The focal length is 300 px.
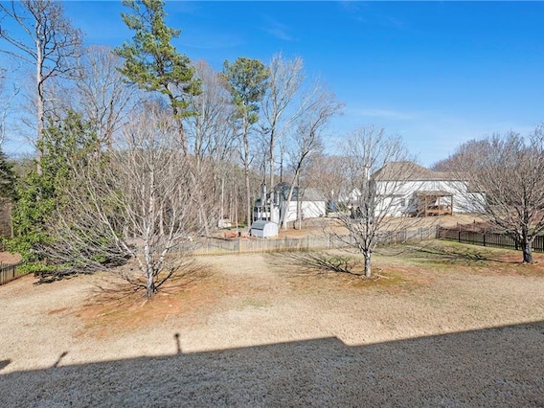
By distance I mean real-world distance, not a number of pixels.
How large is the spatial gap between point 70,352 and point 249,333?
11.8 feet

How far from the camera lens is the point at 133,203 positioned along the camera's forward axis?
8526 mm

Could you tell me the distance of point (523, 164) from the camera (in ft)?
38.7

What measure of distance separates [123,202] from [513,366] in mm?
9110

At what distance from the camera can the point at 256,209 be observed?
1631 inches

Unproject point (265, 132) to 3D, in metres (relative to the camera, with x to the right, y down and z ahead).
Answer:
(-0.58, -6.34, 26.73)

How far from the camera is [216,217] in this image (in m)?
13.7

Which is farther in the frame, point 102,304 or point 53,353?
point 102,304

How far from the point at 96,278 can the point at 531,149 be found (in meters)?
18.3

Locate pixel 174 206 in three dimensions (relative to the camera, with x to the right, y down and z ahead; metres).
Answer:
(-2.78, 0.07, 8.49)

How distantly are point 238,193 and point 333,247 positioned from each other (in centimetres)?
2813

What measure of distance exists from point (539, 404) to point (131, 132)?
32.5 ft

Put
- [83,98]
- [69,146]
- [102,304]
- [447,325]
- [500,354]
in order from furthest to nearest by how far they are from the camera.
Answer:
[83,98]
[69,146]
[102,304]
[447,325]
[500,354]

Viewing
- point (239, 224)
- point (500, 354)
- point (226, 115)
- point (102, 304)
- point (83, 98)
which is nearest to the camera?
point (500, 354)

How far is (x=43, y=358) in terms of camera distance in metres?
5.67

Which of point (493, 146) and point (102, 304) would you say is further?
point (493, 146)

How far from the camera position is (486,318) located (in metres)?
7.30

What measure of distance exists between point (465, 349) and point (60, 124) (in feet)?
48.1

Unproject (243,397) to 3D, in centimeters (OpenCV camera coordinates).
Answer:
(-42, 287, 445)

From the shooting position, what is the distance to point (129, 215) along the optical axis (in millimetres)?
7984

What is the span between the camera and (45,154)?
38.0 ft

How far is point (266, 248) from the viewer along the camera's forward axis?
56.4ft

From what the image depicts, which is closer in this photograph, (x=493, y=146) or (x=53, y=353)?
(x=53, y=353)
